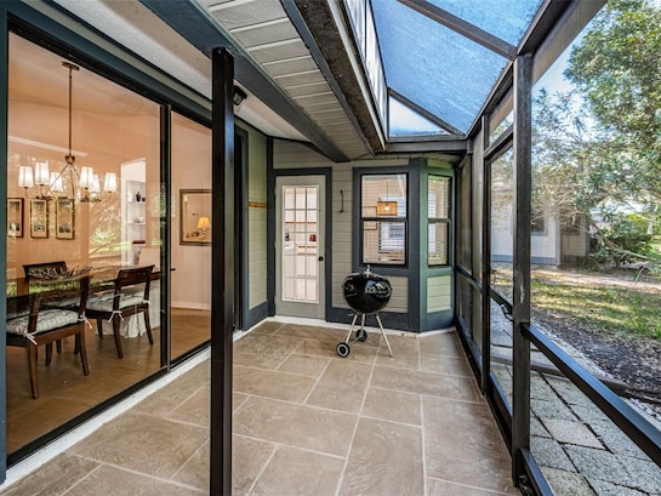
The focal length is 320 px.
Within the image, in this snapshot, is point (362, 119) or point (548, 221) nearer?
point (548, 221)

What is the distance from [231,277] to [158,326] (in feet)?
7.22

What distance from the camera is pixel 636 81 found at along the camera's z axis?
1.02 m

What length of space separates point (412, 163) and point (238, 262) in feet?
8.92

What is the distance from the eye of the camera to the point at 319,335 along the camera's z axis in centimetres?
431

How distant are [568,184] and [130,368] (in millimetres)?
3524

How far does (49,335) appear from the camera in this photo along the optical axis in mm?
2390

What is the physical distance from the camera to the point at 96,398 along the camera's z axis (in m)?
2.44

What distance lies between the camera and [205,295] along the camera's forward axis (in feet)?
14.7

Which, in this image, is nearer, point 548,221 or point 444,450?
point 548,221

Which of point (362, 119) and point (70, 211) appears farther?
point (70, 211)

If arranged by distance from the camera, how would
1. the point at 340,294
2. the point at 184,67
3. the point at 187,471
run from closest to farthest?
the point at 187,471 < the point at 184,67 < the point at 340,294

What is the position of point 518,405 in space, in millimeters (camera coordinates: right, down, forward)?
(1055, 886, 1828)

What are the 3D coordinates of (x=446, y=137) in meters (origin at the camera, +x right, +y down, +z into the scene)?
(1.42, -1.36, 3.98)

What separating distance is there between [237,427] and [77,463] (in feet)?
3.05

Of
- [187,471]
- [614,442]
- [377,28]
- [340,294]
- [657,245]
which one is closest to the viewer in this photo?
[657,245]

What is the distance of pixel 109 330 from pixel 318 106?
3.28 metres

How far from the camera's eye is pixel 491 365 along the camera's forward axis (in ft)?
8.99

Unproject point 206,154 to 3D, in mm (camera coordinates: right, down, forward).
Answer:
(-1485, -1120, 3840)

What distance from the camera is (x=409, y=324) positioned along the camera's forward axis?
14.6 feet

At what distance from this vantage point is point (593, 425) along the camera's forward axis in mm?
1603

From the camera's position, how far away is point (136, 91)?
8.62 feet

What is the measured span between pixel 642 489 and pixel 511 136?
6.00 feet
